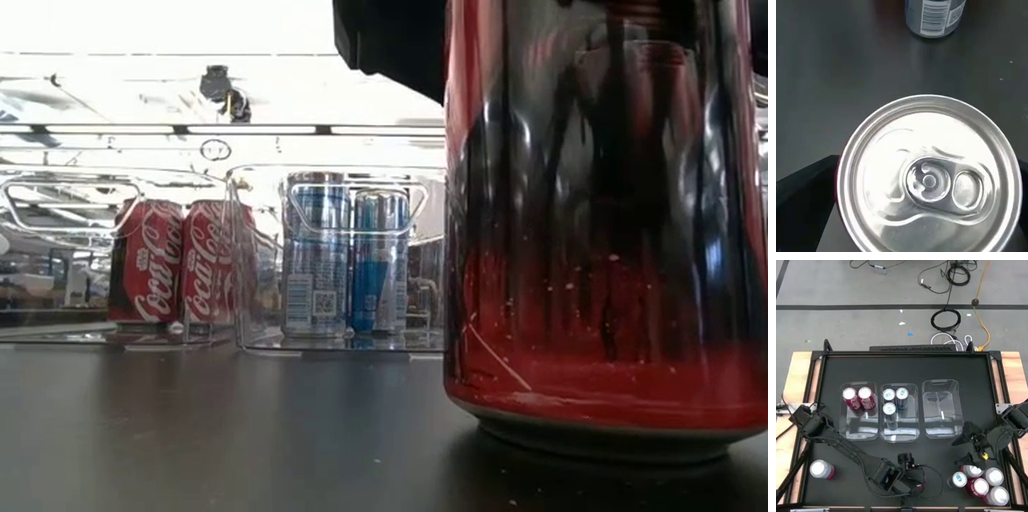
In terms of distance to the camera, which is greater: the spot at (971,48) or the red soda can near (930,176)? Comparing the spot at (971,48) with the red soda can near (930,176), the object at greater depth is the spot at (971,48).
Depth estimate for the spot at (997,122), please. The distance from the camera to the spot at (997,122) comes out to 0.197 m.
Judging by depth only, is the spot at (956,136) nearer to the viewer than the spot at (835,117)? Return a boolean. true
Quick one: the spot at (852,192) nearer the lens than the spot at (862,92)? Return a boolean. true
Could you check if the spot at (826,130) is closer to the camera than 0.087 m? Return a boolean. false
